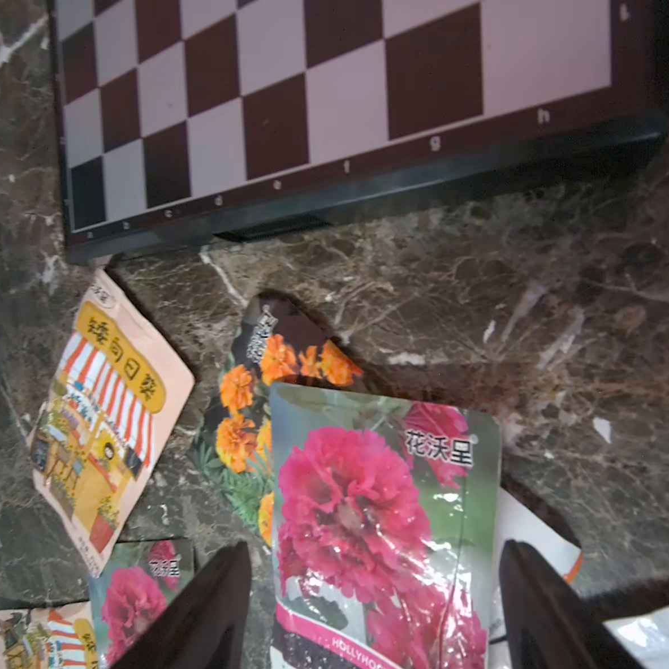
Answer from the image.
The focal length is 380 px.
Q: move needed by the fingertips to reach the chequered board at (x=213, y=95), gripper frame
Use cm.
A: Left: 6.7 cm, up: 10.6 cm, forward: 12.6 cm
Q: Is the gripper's aim off the packet at (x=387, y=467) by no more than 1 cm? True or false?
A: False
Q: How far is the packet at (x=387, y=467) in front of your fingers, counting only the direction they point? Use cm.
A: About 5.7 cm
